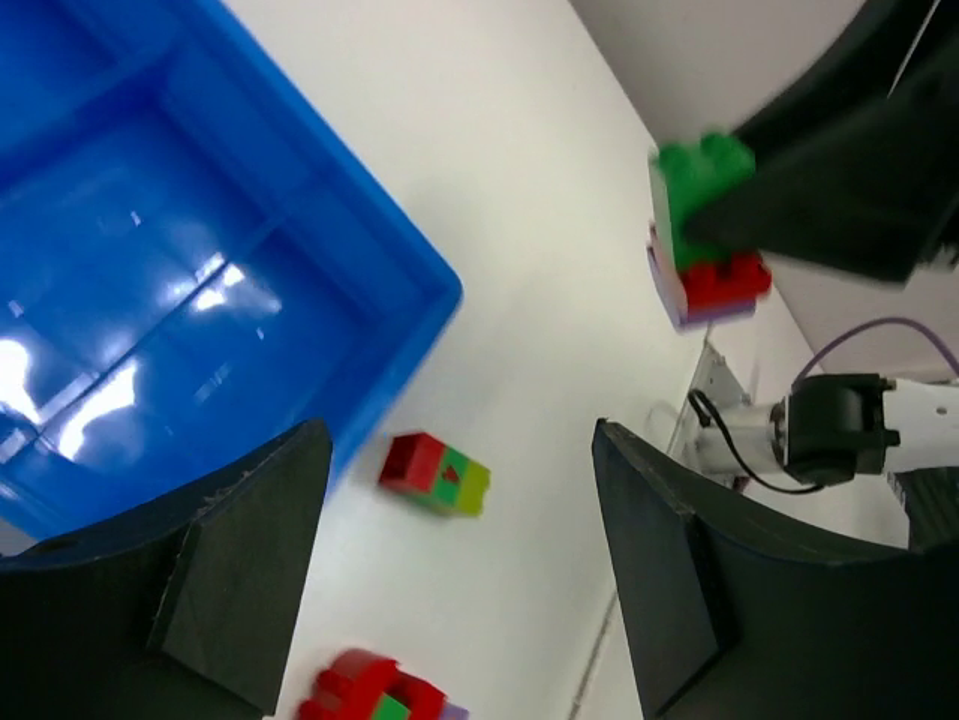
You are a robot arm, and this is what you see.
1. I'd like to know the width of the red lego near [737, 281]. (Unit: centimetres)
1.6 centimetres
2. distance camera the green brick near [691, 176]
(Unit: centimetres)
21.1 centimetres
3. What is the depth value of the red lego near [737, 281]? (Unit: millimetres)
224 millimetres
